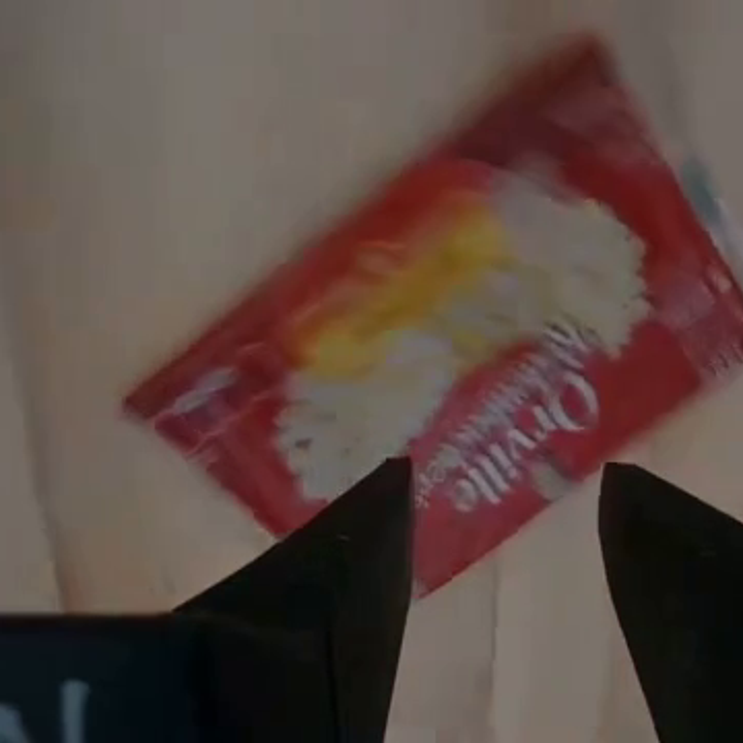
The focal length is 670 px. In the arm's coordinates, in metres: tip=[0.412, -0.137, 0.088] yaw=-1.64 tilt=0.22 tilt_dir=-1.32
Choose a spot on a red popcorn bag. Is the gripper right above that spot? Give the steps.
Red popcorn bag: pixel (504, 318)
Spot straight below the gripper: (429, 360)
Gap right in the picture ~ 0.022 m
Gap up in the picture ~ 0.012 m
Picture right, in the arm's axes = (cos(yaw), sin(yaw)) = (cos(-1.64), sin(-1.64)) = (-0.069, -0.998)
Picture up, in the arm's axes = (-sin(yaw), cos(yaw)) = (0.998, -0.069)
Move = gap right * picture right + gap up * picture up = 0.022 * (-0.069, -0.998) + 0.012 * (0.998, -0.069) = (0.010, -0.023) m
Goal = tip + move = (0.412, -0.137) + (0.010, -0.023) = (0.422, -0.160) m
Distance to move = sqrt(0.010**2 + (-0.023)**2) = 0.025 m
Lined up (within 0.02 m)? 0.025 >= 0.02, so no
